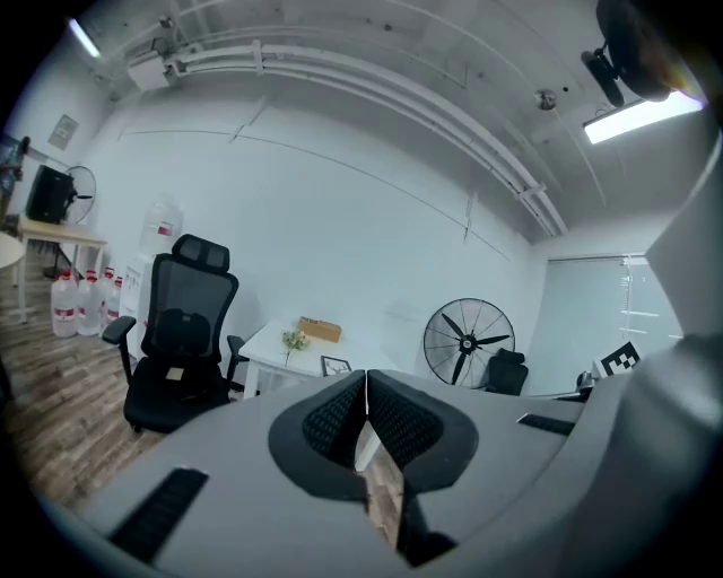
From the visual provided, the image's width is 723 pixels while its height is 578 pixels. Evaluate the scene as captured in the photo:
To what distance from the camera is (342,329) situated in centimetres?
128.5

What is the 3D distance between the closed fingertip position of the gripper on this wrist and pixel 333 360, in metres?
0.793

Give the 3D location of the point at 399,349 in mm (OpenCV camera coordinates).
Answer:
(314, 532, 1403)

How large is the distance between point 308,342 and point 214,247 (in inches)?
31.08

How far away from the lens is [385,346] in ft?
4.504

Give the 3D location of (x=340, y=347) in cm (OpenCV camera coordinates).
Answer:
(-14.6, 39.0, 107.8)

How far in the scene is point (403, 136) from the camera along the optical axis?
1365mm

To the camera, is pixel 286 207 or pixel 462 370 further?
pixel 462 370

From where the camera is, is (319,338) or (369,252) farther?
(369,252)

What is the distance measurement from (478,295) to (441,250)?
0.671 meters

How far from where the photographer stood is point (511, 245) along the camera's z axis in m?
1.737

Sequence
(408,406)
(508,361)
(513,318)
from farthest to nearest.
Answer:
(513,318) → (508,361) → (408,406)

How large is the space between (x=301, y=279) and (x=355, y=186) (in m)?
0.860

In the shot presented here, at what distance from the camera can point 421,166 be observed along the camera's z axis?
1414 mm

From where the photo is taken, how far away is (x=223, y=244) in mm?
1056

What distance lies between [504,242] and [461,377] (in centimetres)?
166.0

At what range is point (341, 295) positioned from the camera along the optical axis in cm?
127.6

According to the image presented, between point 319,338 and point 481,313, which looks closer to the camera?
point 319,338

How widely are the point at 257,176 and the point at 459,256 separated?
6.315ft

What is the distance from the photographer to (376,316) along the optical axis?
1.346 metres

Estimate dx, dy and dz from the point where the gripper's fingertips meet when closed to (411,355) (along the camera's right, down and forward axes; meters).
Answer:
(0.429, 0.550, 1.324)

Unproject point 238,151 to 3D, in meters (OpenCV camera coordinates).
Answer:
(-1.056, -1.163, 1.026)

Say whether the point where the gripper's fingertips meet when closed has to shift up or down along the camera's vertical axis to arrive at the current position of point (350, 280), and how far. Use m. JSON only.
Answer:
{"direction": "up", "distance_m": 0.109}

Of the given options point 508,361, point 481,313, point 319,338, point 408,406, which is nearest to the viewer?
point 408,406

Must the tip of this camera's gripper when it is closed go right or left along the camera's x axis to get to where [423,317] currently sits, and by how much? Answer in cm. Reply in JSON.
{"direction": "right", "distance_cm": 52.3}

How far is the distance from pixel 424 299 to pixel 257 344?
1279 mm

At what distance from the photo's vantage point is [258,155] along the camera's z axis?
1.071m
